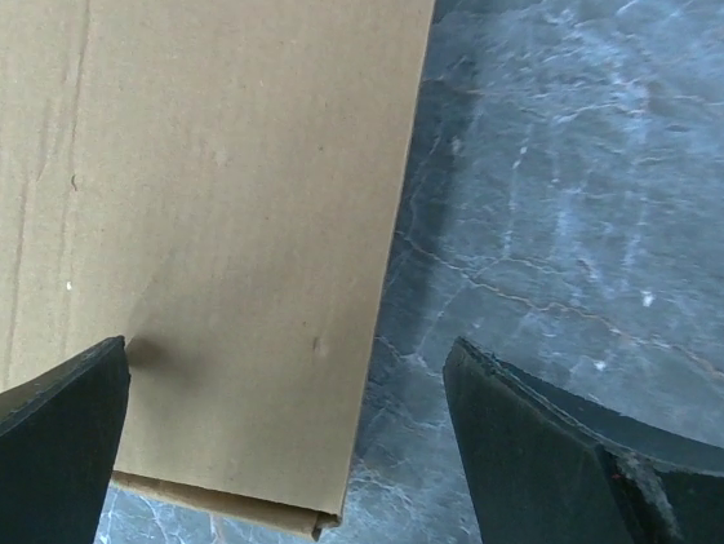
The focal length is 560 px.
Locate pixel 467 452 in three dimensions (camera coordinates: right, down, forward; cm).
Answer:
(2.4, 4.2, 13.3)

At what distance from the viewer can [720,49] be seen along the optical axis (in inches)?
7.01

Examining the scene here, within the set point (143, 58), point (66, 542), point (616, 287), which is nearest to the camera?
point (66, 542)

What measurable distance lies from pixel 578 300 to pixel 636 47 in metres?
0.078

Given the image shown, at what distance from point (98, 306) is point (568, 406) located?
117mm

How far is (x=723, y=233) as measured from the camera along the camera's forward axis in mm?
176

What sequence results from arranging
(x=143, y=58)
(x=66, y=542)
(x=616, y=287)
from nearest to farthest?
(x=66, y=542) → (x=143, y=58) → (x=616, y=287)

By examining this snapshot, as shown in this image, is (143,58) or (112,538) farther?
(112,538)

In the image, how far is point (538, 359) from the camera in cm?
17.9

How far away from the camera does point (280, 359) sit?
15.1 centimetres

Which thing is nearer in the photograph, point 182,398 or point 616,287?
point 182,398

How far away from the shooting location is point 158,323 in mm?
147

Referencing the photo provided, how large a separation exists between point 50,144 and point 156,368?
0.067 m

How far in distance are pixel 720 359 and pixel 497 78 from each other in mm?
106

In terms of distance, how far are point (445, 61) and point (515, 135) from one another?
1.29 inches

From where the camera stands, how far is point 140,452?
151 millimetres

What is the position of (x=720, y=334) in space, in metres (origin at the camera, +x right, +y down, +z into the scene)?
(0.103, 0.018, 0.174)

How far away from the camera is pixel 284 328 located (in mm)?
151

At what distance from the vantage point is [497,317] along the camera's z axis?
180 millimetres

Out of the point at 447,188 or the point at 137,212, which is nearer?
the point at 137,212

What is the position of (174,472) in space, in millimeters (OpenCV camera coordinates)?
(-53, 57, 152)

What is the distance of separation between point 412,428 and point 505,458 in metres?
0.072

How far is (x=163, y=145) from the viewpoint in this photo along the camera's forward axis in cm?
14.2
